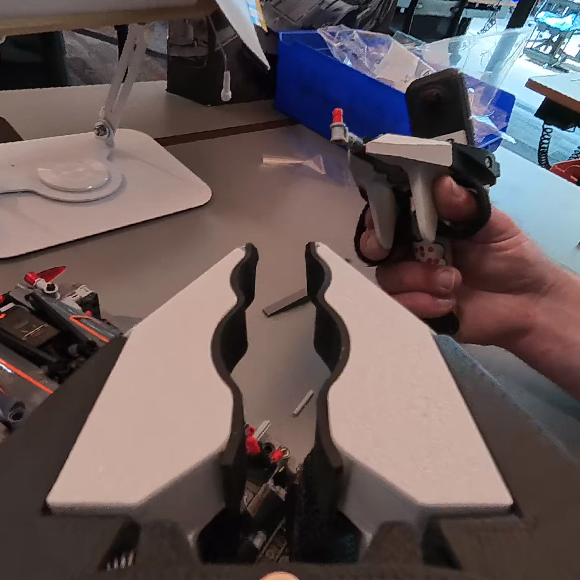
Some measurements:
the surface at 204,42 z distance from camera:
57.6 centimetres
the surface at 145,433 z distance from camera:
7.2 centimetres
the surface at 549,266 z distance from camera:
32.2 centimetres
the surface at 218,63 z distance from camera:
59.0 centimetres
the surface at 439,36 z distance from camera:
259.2 centimetres
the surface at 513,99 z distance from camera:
63.4 centimetres
